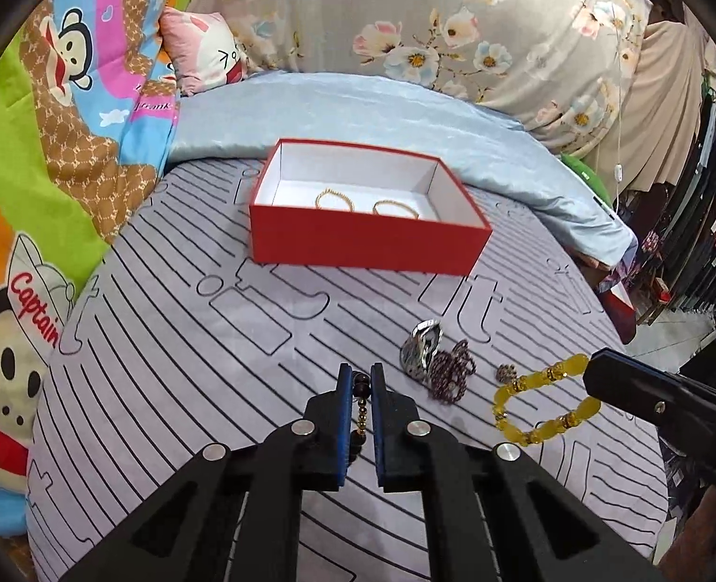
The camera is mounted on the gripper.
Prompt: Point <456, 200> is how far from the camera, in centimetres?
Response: approx. 33.4 centimetres

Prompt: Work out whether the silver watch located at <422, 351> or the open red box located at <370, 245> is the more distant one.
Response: the open red box

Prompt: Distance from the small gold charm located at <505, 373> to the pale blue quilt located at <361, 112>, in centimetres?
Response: approx. 63.0 centimetres

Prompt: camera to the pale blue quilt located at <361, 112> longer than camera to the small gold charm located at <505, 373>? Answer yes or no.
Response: yes

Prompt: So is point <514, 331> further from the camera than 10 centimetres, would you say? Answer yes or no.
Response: yes

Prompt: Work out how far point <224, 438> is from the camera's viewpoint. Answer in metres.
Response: approx. 0.159 metres

